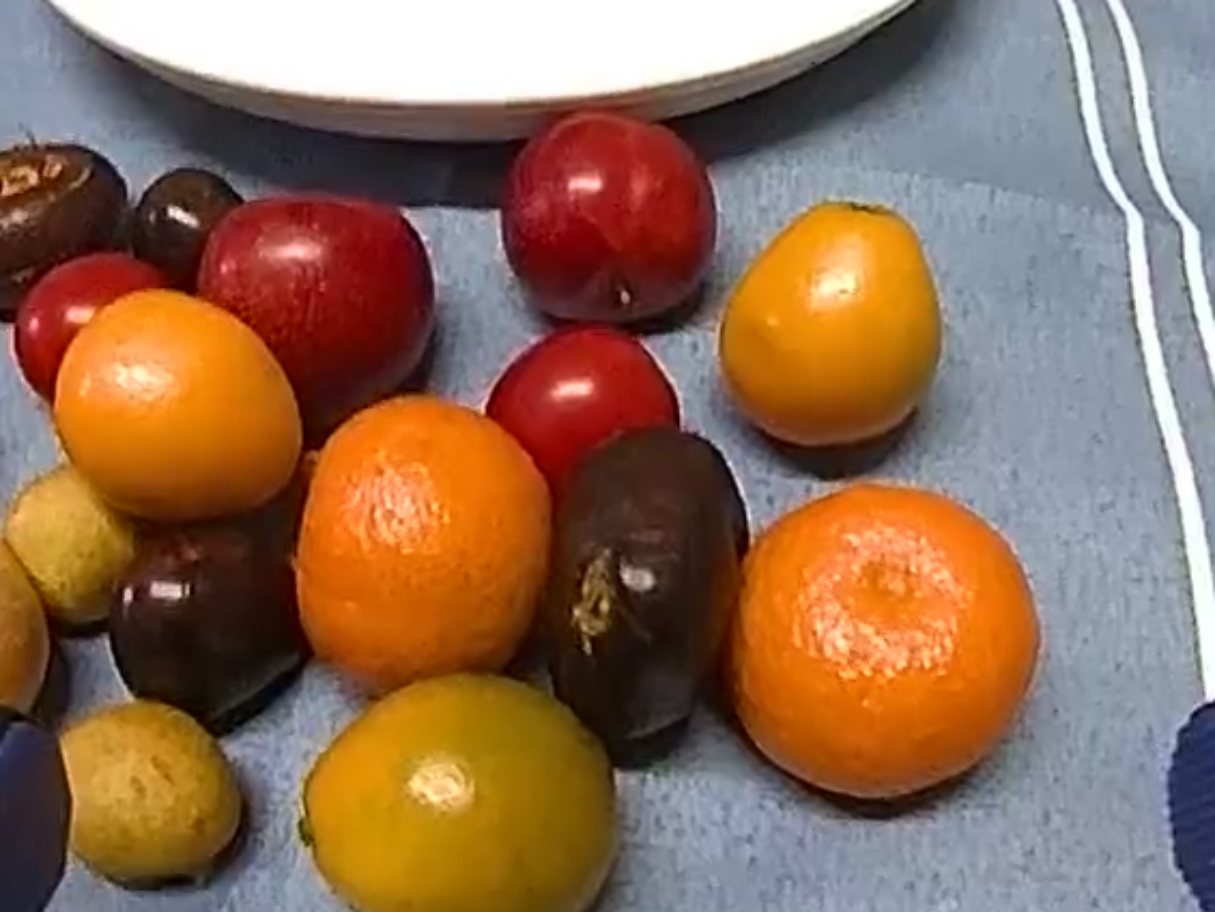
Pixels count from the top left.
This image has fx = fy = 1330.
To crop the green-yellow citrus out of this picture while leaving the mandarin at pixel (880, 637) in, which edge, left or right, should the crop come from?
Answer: Left
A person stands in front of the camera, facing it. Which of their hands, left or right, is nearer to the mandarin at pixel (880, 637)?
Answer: Left
